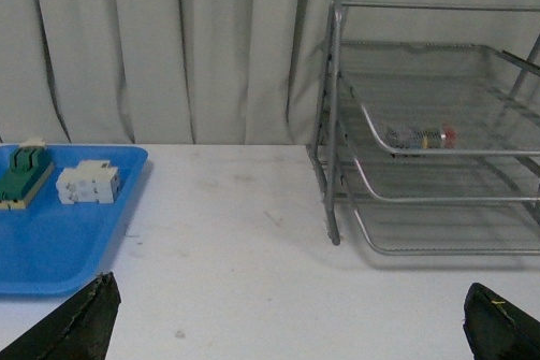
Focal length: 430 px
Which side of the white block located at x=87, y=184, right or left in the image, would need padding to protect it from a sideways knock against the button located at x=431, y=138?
right
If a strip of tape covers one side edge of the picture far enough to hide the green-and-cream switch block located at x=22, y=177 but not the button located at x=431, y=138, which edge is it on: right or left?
left
